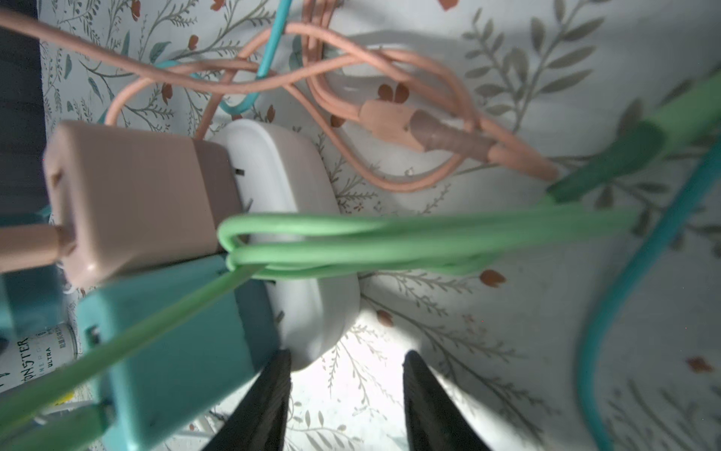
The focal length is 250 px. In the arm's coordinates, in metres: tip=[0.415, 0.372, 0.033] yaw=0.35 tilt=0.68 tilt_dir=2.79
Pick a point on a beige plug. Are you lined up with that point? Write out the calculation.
Beige plug: at (144, 191)
Going straight down, the gripper lands at: (369, 339)
Offset right in the image ≈ -0.039 m
Offset up in the image ≈ 0.059 m
Image right, in the arm's axes = (cos(yaw), sin(yaw)) = (cos(0.35), sin(0.35)) = (0.939, 0.343)
Image up, in the arm's axes = (-sin(yaw), cos(yaw)) = (-0.343, 0.939)
Move = offset right · image right + offset up · image up = -0.039 · (0.939, 0.343) + 0.059 · (-0.343, 0.939) = (-0.057, 0.042) m
Goal = tip + move = (0.415, 0.372) + (-0.057, 0.042) = (0.358, 0.414) m
Distance to move = √((-0.057)² + 0.042²) = 0.071 m
Lined up (within 0.02 m)? 0.071 ≥ 0.02, so no
